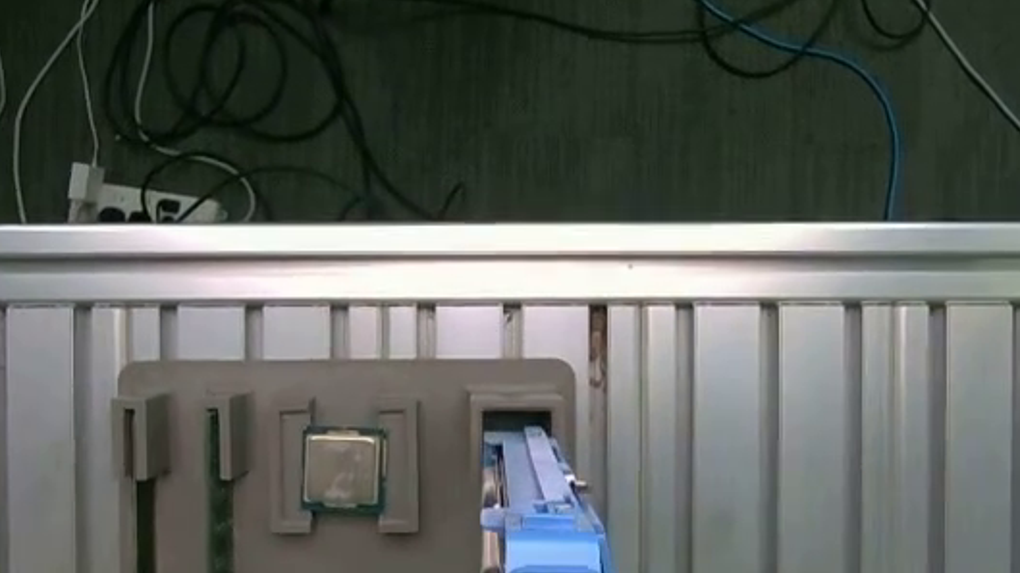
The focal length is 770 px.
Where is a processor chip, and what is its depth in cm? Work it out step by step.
Position in the image: (344, 471)
Edges: (342, 511), (345, 426)
Apparent size = sqrt((345 - 342)^2 + (511 - 426)^2) = 85 px
Real size ≈ 3.7 cm
Distance from the camera = focal length * real size / apparent size = 770 * 3.7 / 85 = 33.5 cm
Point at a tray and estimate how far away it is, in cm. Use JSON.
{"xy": [189, 404], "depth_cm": 34.5}
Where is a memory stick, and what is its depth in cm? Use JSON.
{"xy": [220, 519], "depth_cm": 33.2}
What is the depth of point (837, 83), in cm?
119.4
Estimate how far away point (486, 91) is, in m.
1.19
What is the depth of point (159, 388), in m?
0.35
